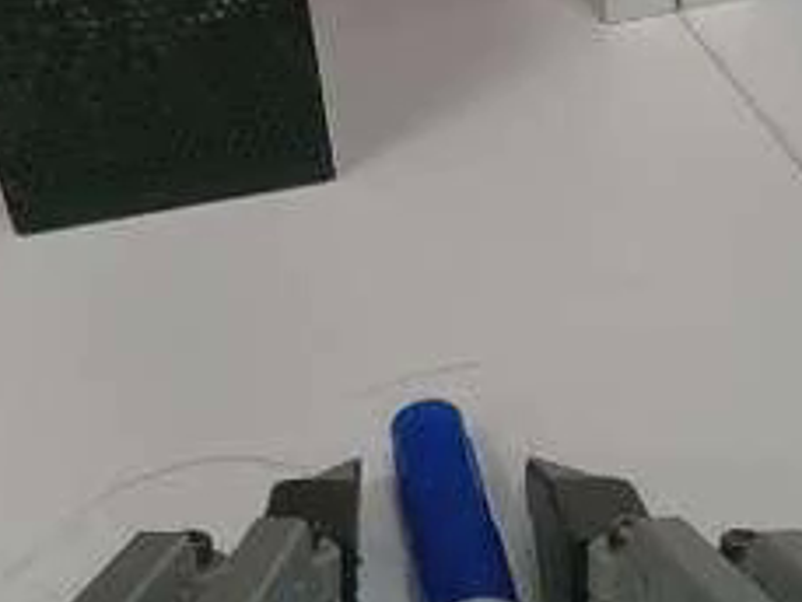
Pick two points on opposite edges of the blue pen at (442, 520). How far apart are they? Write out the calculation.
Actual size ≈ 1.4 cm
Edge pixels: (404, 532), (492, 506)
Apparent size = √((492 - 404)² + (532 - 506)²) = 92 px
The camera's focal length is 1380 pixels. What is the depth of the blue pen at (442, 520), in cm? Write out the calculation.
Depth = focal length · actual size / apparent size = 1380 · 1.4 / 92 = 21.0 cm
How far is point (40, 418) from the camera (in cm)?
25.5
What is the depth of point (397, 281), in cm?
27.5
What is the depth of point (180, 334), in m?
0.269
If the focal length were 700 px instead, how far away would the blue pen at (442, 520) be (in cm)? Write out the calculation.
Depth = focal length · actual size / apparent size = 700 · 1.4 / 92 = 10.7 cm
